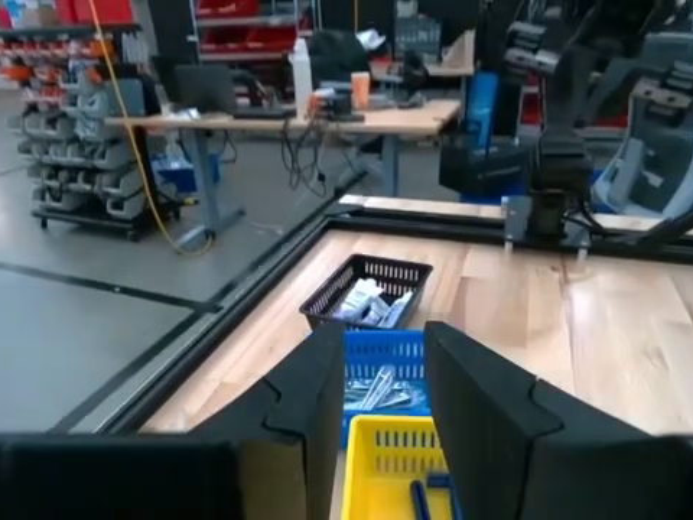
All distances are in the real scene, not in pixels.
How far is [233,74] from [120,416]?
2369 mm

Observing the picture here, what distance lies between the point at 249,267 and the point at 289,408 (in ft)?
8.30

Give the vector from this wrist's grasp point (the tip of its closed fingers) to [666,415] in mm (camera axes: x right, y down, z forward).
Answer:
(283, 122, 315)

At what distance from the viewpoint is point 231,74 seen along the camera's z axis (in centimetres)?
235.2

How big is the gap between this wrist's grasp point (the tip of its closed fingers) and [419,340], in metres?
0.37

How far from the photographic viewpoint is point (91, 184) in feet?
9.36

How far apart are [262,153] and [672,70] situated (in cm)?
450.7

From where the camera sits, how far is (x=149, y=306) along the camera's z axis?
2.22 metres

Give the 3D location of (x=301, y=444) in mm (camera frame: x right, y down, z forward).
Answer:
(-6, 23, 59)

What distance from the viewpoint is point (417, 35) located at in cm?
389.4

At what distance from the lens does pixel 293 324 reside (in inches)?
22.92

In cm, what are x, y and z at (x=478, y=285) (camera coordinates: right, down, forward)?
(18.2, 3.5, 64.5)

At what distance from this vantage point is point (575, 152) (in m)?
0.67

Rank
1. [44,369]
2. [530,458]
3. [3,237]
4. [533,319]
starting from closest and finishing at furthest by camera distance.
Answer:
[530,458] < [533,319] < [44,369] < [3,237]

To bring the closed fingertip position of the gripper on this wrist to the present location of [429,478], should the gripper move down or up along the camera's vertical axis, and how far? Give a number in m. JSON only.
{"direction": "down", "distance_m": 0.153}

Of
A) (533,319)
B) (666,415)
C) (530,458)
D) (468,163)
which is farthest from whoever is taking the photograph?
(468,163)

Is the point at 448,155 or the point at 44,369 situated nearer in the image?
the point at 44,369

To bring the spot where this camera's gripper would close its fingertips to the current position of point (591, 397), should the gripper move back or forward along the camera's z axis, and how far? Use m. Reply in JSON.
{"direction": "forward", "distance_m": 0.337}

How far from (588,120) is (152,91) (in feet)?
8.19

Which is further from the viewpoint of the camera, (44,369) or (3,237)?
(3,237)

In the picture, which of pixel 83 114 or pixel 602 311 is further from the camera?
pixel 83 114

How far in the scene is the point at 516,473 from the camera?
0.06 metres

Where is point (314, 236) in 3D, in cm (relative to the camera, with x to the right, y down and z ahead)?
(-5.5, -4.0, 78.9)

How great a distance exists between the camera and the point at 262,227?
3.04 meters

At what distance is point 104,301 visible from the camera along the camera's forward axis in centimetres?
227.6

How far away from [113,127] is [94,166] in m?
0.31

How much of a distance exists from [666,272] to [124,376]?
1.77m
